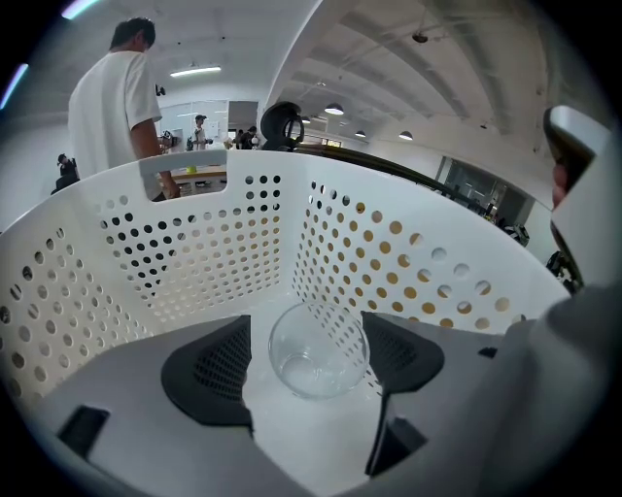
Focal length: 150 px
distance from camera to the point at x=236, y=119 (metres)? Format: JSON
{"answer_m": 3.395}
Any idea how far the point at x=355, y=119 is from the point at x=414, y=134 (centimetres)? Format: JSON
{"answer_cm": 265.6}
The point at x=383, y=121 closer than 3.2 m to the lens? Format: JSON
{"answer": false}
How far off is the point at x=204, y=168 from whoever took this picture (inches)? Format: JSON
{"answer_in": 44.5}
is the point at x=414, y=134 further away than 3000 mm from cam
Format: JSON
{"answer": true}
